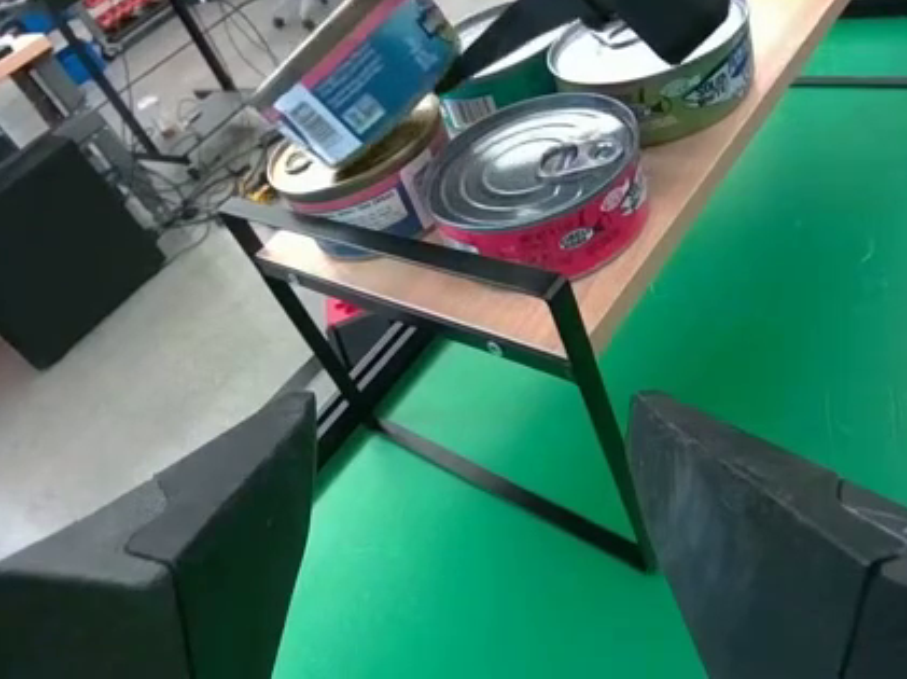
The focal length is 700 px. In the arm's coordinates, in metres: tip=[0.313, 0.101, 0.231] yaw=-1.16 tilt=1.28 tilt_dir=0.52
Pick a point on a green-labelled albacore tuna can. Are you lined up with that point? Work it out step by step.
Green-labelled albacore tuna can: pixel (679, 98)
Spot straight below the gripper: below the picture
Gap right in the picture: about 0.082 m
Gap up in the picture: about 0.196 m
Picture right, in the arm's axes = (cos(yaw), sin(yaw)) = (cos(-1.16), sin(-1.16)) = (0.399, -0.917)
Picture up, in the arm's axes = (-sin(yaw), cos(yaw)) = (0.917, 0.399)
Move = gap right * picture right + gap up * picture up = 0.082 * (0.399, -0.917) + 0.196 * (0.917, 0.399) = (0.212, 0.003) m
New position = tip + move = (0.313, 0.101) + (0.212, 0.003) = (0.525, 0.104) m
Length of the move = sqrt(0.212^2 + 0.003^2) = 0.212 m
Lined up (within 0.02 m)? 0.212 >= 0.02, so no
